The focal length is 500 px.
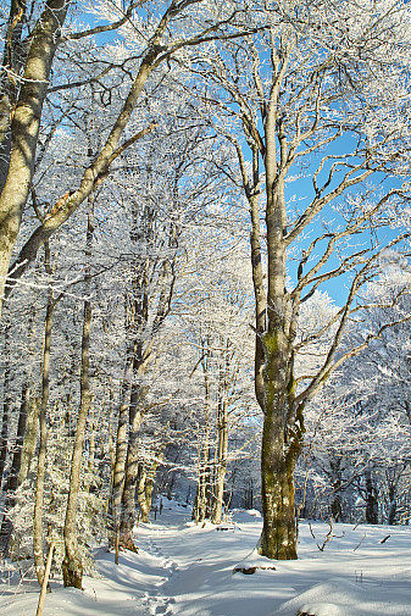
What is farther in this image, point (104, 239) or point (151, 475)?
point (151, 475)

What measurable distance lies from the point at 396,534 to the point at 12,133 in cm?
1240

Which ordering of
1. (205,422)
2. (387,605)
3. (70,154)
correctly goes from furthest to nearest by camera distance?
1. (205,422)
2. (70,154)
3. (387,605)

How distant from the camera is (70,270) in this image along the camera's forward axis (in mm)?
9192

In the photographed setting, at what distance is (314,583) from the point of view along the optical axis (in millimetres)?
4558

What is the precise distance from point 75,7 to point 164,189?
6.03m

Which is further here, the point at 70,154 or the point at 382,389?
the point at 382,389

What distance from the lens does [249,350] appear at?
55.9ft

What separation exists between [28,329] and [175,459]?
112 feet

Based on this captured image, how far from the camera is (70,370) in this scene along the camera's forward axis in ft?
43.9

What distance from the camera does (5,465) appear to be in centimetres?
1672

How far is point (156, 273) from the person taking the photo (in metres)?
11.9

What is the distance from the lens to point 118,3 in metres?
5.33

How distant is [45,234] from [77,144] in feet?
19.8

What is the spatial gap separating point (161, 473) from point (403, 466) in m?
22.9

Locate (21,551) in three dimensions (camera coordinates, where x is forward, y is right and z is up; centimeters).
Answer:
(1264, -421, -558)

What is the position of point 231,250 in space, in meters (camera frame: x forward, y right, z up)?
(12.16, 0.64, 1.42)

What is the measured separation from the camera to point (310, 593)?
392cm

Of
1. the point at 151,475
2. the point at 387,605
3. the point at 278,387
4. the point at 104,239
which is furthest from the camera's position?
the point at 151,475

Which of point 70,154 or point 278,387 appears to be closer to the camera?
point 278,387

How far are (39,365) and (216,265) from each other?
549cm

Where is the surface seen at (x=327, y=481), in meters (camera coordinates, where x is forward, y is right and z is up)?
(25.53, 6.12, -8.52)

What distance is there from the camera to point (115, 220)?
11.5m
